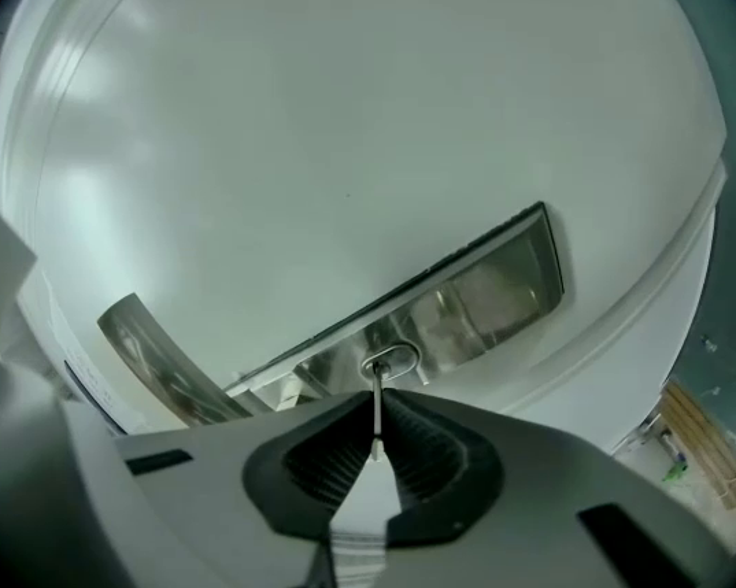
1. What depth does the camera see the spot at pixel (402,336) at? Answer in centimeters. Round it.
14cm
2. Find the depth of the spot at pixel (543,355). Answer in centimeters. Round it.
15cm
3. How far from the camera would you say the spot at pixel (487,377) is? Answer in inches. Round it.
6in
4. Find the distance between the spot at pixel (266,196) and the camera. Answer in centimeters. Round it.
10cm
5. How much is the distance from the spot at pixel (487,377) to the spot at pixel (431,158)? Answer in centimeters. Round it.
18cm
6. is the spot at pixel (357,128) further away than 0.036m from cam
yes
